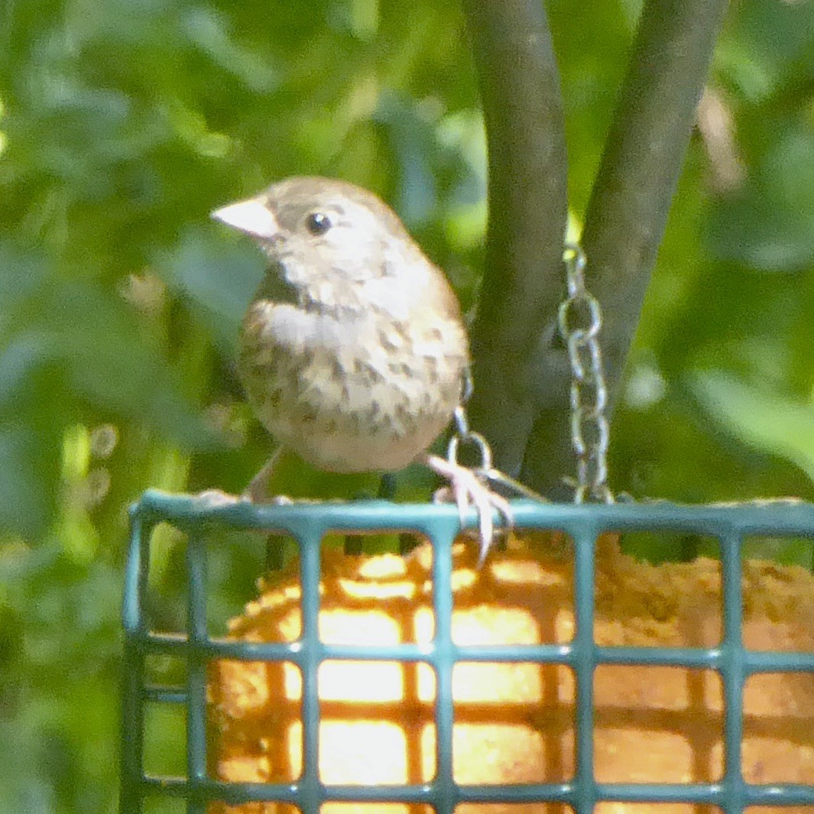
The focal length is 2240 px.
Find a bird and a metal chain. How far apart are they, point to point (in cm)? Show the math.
Bird: pixel (351, 338), depth: about 40.8 cm
Metal chain: pixel (585, 383), depth: about 39.5 cm
Gap in the image plane: about 4.2 cm
Depth gap = 40.8 - 39.5 = 1.3 cm
Distance = sqrt(gap in the image plane^2 + depth gap^2) = sqrt(4.2^2 + 1.3^2) = 4.4 cm
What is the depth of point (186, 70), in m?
0.533
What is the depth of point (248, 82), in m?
0.531
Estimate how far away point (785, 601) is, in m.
0.369
